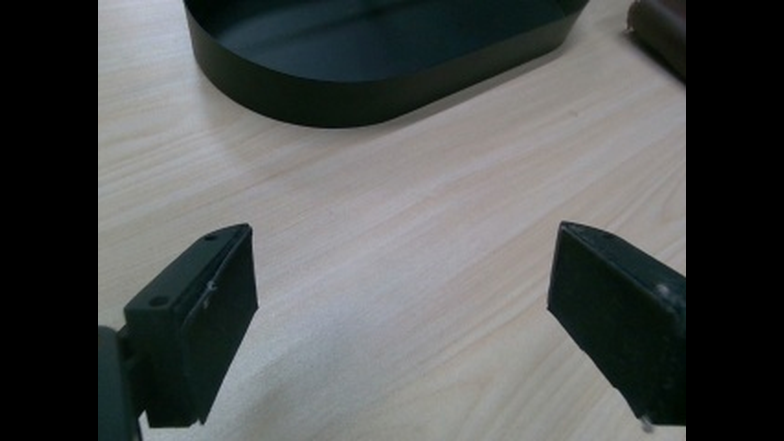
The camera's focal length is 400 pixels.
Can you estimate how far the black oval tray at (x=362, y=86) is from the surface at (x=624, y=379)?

About 15.5 centimetres, straight-line.

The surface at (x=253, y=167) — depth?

Approximately 18.0 centimetres.

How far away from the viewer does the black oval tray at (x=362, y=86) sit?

Roughly 18.7 centimetres from the viewpoint.

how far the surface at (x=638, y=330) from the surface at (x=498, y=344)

Somewhere around 9.0 centimetres.

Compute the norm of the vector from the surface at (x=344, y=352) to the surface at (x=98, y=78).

Around 18.3 centimetres, point to point.

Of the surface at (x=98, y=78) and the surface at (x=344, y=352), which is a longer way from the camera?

The surface at (x=98, y=78), by depth.

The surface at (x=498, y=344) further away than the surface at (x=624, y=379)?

yes

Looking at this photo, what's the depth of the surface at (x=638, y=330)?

I'd estimate 7.4 centimetres.

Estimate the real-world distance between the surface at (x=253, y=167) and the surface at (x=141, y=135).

About 5.5 centimetres, straight-line.

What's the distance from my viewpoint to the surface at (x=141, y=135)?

It's about 17.7 centimetres away.

